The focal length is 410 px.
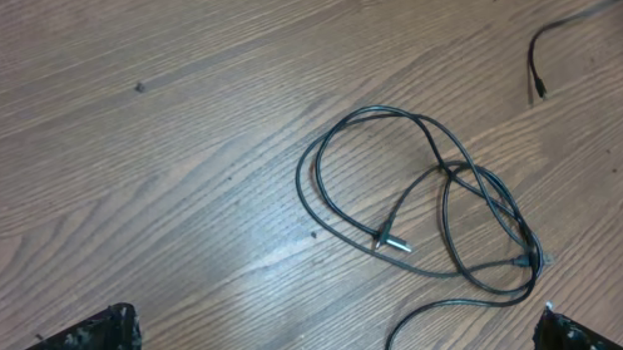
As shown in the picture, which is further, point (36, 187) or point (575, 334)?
point (36, 187)

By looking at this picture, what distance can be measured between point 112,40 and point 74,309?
0.261m

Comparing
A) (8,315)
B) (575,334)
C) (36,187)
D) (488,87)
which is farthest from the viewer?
(488,87)

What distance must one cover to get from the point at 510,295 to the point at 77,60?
0.513 meters

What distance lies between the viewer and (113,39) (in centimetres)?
43.2

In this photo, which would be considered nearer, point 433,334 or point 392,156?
point 433,334

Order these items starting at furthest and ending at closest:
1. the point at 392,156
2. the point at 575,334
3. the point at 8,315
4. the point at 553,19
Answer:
the point at 553,19 → the point at 392,156 → the point at 8,315 → the point at 575,334

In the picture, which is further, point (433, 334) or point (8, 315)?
point (433, 334)

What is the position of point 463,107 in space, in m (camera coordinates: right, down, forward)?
(0.183, -0.082, 0.481)

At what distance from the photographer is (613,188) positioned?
48.8 cm

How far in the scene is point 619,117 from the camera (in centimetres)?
51.8

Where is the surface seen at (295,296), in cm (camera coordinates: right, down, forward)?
(-1.5, 11.8, 39.5)

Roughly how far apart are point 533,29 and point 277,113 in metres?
0.372

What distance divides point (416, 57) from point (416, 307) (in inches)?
11.45

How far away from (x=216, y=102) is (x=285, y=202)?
0.127 metres

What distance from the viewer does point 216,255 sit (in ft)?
1.290

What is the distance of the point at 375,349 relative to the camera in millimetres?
393

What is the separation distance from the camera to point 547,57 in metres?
0.522

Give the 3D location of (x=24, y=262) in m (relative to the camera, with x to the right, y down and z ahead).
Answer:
(-0.247, 0.076, 0.367)

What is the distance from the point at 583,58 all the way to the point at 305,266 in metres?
0.474

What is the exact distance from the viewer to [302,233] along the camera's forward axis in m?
0.412

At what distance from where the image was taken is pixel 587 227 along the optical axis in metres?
0.467

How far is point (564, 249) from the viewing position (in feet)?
1.490
